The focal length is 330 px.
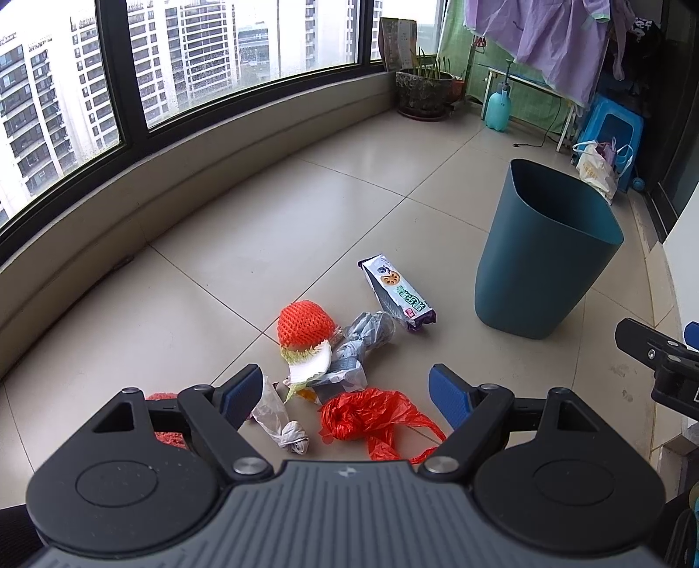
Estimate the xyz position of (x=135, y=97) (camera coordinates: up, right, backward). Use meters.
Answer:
(0.493, -0.539, -0.568)

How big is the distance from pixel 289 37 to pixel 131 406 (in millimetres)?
1331

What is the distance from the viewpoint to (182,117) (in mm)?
709

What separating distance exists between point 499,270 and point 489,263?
39 mm

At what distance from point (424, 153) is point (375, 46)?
79.7cm

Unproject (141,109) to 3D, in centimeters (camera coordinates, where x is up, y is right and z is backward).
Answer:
(47.2, -53.3, -60.3)

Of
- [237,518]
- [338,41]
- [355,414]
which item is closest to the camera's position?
[237,518]

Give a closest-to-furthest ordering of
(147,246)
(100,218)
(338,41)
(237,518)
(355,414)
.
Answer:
(237,518) → (355,414) → (100,218) → (147,246) → (338,41)

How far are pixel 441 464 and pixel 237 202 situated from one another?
92.7 centimetres

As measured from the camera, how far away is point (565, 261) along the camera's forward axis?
0.43 metres

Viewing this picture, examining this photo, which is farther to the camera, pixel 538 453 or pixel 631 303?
pixel 631 303

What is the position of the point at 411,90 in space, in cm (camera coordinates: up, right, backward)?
(102.2, 29.8, -137.4)

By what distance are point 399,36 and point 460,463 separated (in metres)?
2.01

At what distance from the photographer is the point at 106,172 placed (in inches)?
22.78

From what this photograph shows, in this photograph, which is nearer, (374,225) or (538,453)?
(538,453)

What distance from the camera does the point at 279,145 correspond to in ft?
3.33

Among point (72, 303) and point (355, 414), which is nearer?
point (355, 414)

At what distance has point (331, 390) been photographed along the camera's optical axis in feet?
1.60

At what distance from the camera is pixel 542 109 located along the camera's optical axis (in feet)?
4.79

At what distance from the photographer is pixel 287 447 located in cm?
44.4

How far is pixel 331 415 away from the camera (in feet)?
1.51

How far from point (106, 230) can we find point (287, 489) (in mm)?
834

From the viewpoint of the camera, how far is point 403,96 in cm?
143.5
